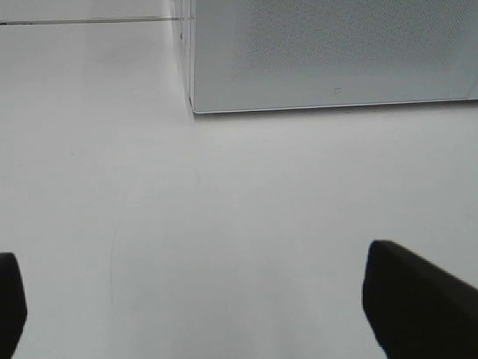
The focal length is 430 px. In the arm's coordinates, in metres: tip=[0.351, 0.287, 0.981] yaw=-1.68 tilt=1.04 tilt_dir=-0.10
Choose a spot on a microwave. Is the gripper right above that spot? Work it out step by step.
Microwave: pixel (258, 53)
Spot straight below the gripper: below the picture
Error right in the picture: about 0.072 m
Error up in the picture: about 0.369 m
Picture right, in the arm's axes = (cos(yaw), sin(yaw)) = (cos(-1.68), sin(-1.68)) = (-0.109, -0.994)
Picture up, in the arm's axes = (-sin(yaw), cos(yaw)) = (0.994, -0.109)
Move = error right * picture right + error up * picture up = 0.072 * (-0.109, -0.994) + 0.369 * (0.994, -0.109) = (0.359, -0.112) m
Goal = tip + move = (0.351, 0.287) + (0.359, -0.112) = (0.710, 0.175) m
Length of the move = sqrt(0.359^2 + (-0.112)^2) = 0.376 m
Lined up (within 0.02 m)? 0.376 >= 0.02, so no
